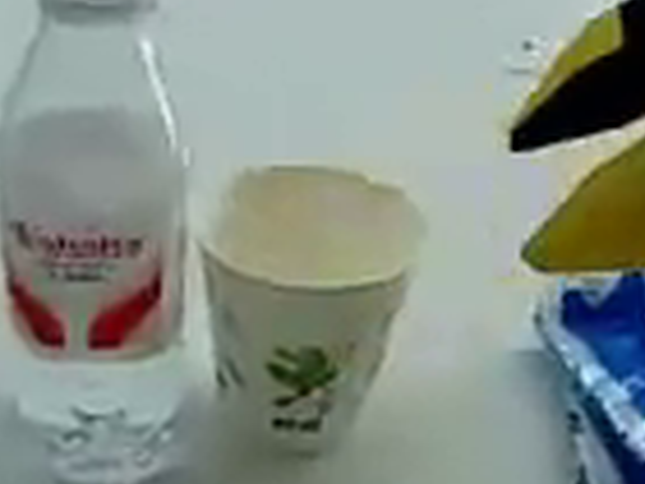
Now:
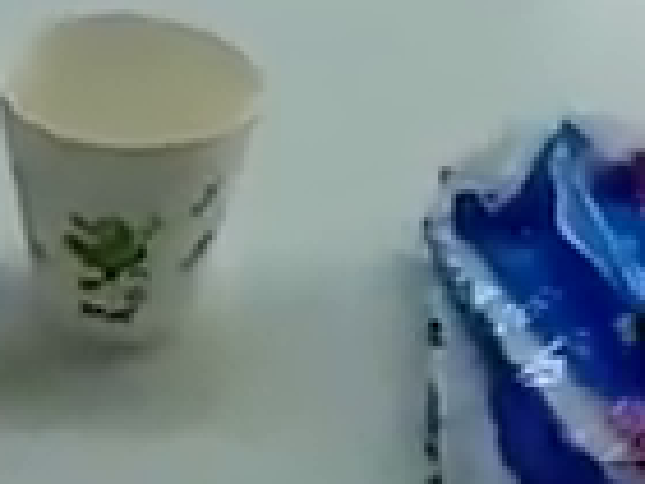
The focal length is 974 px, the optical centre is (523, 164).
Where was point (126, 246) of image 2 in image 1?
[322, 369]
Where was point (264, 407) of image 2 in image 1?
out of view
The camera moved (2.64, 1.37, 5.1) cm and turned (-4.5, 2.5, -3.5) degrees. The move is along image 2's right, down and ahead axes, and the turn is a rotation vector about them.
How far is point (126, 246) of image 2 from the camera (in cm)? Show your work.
Match in image 1: (322, 369)
Lens distortion: too large to triangulate
Estimated depth ≈ 24.3 cm
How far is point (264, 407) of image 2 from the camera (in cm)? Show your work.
Match in image 1: out of view, so can't triangulate
Estimated depth ≈ 27.4 cm
